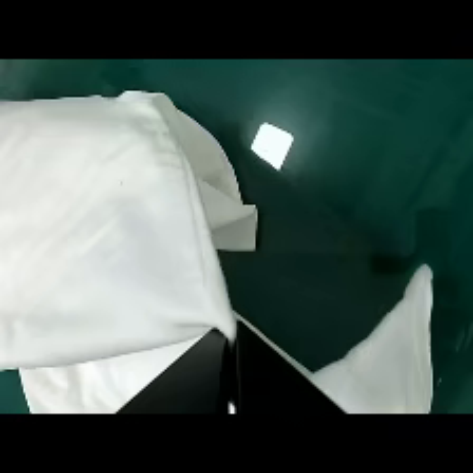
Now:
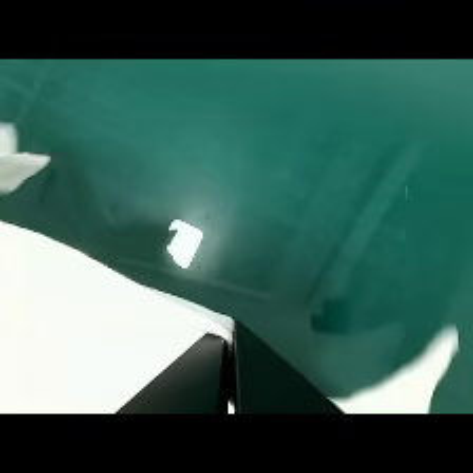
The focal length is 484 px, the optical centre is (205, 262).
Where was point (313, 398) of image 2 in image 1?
on the gripper
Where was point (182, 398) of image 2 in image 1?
on the gripper
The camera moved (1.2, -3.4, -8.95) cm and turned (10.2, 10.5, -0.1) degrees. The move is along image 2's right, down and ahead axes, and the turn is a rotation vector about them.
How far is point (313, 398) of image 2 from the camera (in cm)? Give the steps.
In image 1: it moves with the camera, so can't triangulate
Estimated depth: about 11.1 cm
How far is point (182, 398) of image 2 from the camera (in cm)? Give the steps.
In image 1: it moves with the camera, so can't triangulate
Estimated depth: about 10.9 cm
